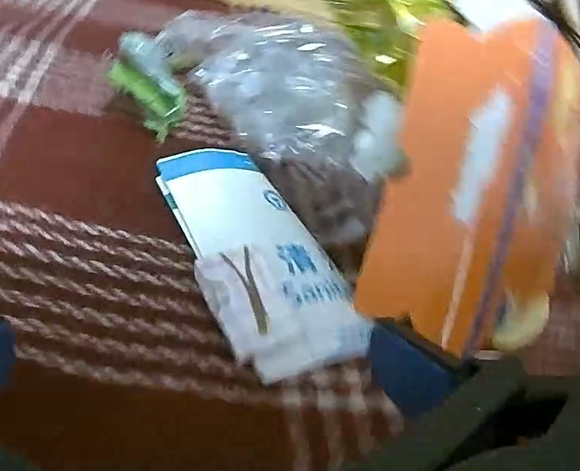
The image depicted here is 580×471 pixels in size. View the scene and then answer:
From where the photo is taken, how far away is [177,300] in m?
0.200

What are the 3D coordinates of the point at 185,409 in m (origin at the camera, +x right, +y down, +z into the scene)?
(-0.030, 0.054, 0.167)

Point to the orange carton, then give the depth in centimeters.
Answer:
(474,192), 20.6 centimeters

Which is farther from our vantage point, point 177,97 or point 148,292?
point 177,97

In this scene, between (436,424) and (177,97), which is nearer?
(436,424)

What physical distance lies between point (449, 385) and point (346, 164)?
0.603ft

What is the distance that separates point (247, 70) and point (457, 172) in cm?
13.7

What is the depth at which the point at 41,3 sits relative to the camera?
386 mm

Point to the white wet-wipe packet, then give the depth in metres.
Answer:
(262, 268), 0.224 metres

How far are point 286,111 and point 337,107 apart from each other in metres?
0.027

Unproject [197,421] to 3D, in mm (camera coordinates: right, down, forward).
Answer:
(-26, 57, 165)

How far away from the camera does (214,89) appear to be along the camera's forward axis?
300 mm

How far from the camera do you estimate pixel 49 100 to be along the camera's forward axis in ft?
0.897

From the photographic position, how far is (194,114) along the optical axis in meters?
0.319

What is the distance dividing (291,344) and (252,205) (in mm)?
69

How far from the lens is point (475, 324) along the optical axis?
21.1 centimetres

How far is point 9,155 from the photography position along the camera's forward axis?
0.228m

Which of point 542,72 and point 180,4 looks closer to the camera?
point 542,72

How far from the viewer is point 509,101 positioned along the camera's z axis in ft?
0.653
